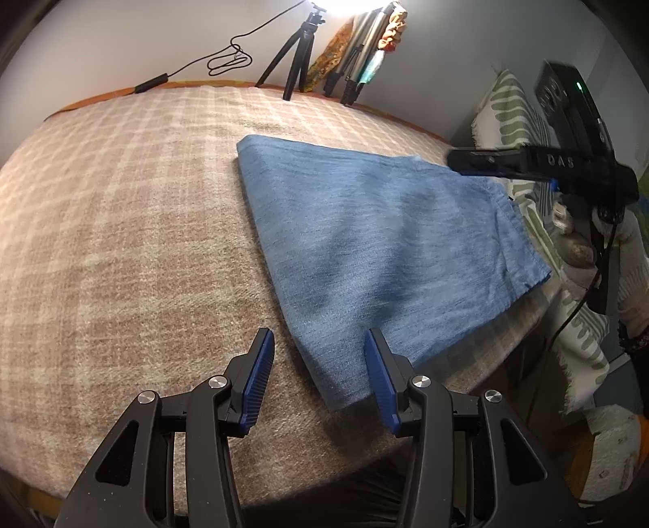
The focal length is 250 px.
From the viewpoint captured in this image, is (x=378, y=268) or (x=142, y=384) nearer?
(x=142, y=384)

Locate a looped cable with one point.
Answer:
(227, 61)

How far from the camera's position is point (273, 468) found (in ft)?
0.334

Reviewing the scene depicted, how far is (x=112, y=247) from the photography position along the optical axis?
0.452 ft

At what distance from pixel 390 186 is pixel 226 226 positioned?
186 millimetres

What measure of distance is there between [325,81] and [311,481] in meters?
0.713

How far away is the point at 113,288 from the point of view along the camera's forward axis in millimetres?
125

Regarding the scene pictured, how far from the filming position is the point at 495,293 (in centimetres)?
21.4

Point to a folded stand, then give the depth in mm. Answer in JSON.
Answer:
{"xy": [361, 57], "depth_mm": 409}

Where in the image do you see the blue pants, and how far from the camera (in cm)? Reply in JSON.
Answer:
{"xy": [385, 244], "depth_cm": 19.0}

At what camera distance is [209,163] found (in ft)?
0.713

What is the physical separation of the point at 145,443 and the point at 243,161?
238 mm

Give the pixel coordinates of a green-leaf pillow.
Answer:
(511, 110)

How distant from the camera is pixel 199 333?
13.3cm

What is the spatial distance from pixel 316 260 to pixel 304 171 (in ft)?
0.375

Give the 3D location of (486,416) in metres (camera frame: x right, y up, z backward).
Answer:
(0.052, -0.045, -0.056)

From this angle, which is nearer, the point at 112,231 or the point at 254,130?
the point at 112,231

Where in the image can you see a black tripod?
(300,53)

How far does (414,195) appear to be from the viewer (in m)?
0.275

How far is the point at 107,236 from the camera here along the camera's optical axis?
0.460ft

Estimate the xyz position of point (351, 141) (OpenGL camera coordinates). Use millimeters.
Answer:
(50, 202, -352)

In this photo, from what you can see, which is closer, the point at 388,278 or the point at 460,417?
the point at 460,417
